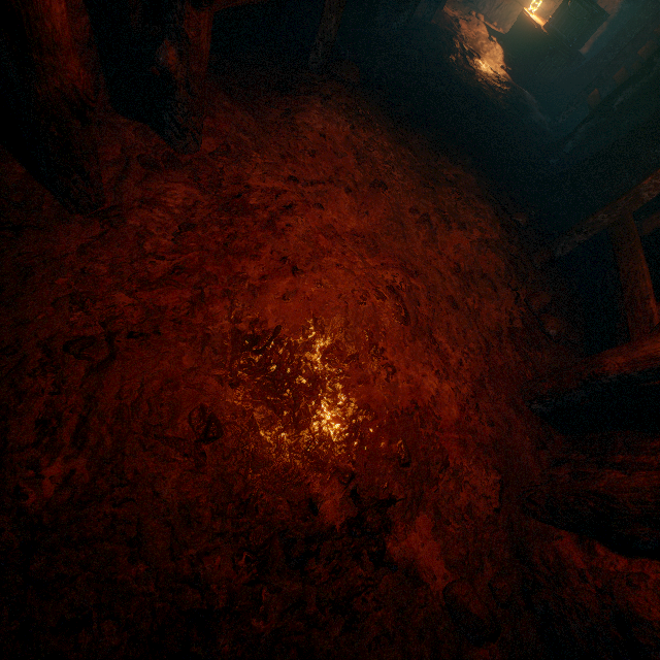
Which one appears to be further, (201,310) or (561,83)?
(561,83)

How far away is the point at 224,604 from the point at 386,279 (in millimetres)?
2597

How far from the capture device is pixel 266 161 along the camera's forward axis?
3342mm

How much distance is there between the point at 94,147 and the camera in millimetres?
2107

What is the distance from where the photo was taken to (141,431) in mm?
1726

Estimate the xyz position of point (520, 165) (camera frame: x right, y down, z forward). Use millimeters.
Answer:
(3527, -3049, 6117)

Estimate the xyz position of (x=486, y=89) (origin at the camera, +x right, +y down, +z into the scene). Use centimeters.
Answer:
(356, -548, 752)

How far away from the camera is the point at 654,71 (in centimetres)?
546

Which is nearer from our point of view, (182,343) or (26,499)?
(26,499)

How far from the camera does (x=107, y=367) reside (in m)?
1.81

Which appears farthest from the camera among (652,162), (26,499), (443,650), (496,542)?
(652,162)

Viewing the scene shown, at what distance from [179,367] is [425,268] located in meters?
2.75

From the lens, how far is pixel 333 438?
2176 mm

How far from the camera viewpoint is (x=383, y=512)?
2.09 metres

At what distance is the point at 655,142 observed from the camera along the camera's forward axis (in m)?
4.75

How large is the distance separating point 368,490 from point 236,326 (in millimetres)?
1413

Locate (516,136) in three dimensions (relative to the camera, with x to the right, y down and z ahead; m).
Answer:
(3.86, -4.01, 6.84)

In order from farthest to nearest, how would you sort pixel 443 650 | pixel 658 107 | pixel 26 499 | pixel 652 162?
pixel 658 107 → pixel 652 162 → pixel 443 650 → pixel 26 499

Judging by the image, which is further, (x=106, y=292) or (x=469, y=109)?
(x=469, y=109)

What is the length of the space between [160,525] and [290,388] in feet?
3.40

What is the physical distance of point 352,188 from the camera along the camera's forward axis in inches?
149

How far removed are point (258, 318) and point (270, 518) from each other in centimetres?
129

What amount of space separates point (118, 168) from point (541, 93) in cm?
1236
